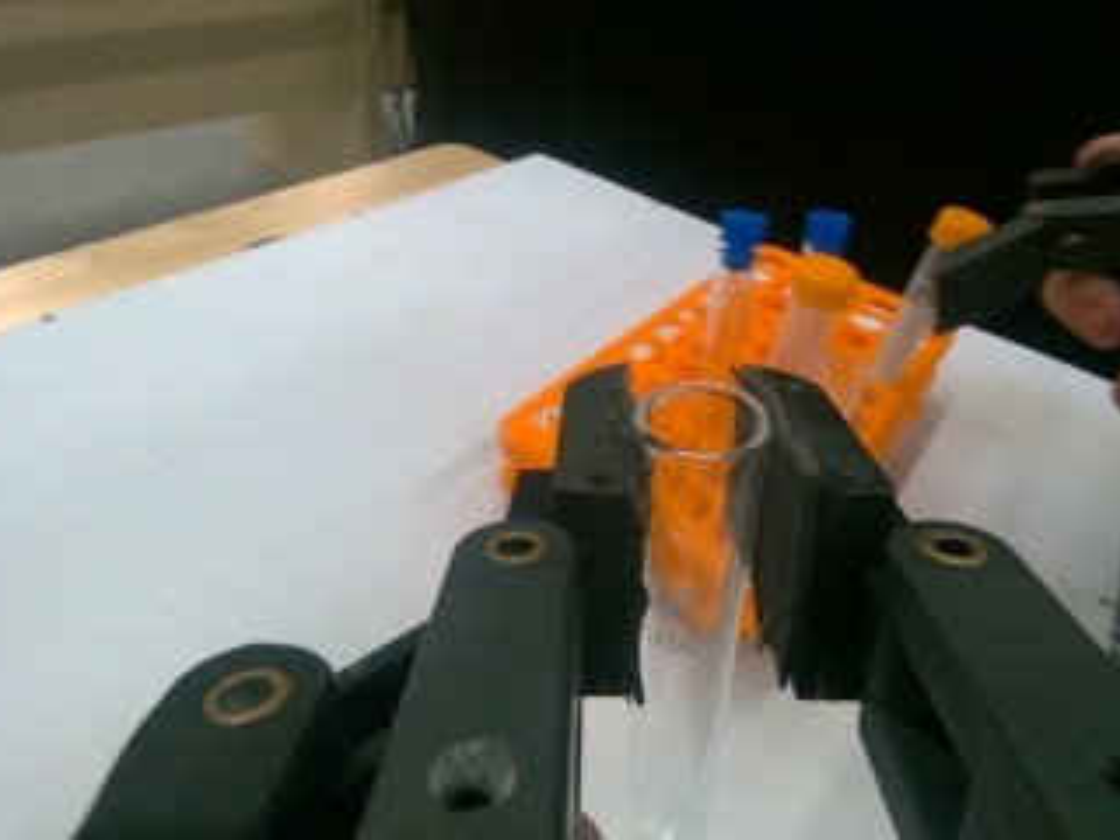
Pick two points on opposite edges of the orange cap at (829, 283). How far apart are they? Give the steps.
True span ≈ 2.2 cm
Edge pixels: (792, 274), (857, 290)
Span in pixels = sqrt((857 - 792)^2 + (290 - 274)^2) = 67 px
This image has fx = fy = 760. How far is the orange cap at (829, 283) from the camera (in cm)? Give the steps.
Depth = focal length * true span / span in pixels = 760 * 2.2 / 67 = 25.0 cm
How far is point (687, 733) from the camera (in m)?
0.100
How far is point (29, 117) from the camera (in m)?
1.327
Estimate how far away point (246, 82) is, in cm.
159.0
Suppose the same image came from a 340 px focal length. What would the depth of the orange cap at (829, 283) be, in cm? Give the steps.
Depth = focal length * true span / span in pixels = 340 * 2.2 / 67 = 11.2 cm
